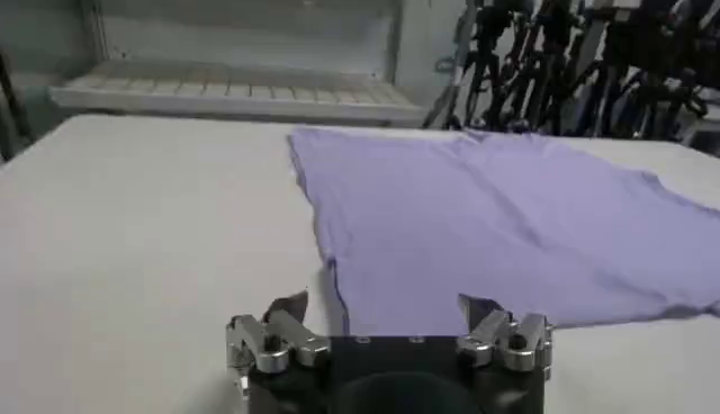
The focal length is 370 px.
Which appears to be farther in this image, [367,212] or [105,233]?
[367,212]

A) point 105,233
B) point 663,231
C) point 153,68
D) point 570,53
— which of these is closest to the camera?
point 105,233

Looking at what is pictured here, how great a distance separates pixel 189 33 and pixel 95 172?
92.0 cm

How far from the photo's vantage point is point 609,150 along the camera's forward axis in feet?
2.371

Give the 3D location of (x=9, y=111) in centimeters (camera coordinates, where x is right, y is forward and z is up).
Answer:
(-68.5, 72.0, 19.4)

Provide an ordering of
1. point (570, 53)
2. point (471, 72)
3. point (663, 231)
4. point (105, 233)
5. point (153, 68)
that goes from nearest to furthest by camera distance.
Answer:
point (105, 233), point (663, 231), point (153, 68), point (471, 72), point (570, 53)

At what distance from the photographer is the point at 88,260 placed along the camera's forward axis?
11.00 inches

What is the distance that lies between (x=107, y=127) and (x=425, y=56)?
3.582 ft

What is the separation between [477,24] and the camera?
3.826 ft

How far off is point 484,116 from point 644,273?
938 mm

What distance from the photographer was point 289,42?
121.4 centimetres

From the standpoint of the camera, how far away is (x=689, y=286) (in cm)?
34.5

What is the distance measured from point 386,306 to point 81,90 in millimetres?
927

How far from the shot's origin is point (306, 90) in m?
1.070

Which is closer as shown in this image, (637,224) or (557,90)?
(637,224)

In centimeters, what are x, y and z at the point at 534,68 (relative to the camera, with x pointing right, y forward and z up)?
(57.2, 121.3, 47.2)

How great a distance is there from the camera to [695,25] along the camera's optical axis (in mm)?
1320

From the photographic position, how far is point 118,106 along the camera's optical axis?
85.6cm

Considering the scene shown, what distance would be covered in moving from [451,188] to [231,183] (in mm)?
266

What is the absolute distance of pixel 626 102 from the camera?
4.474 feet

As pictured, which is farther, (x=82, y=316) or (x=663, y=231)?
(x=663, y=231)

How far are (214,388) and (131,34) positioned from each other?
1237 mm

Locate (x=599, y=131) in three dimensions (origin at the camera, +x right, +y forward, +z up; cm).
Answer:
(88.8, 137.5, 30.1)
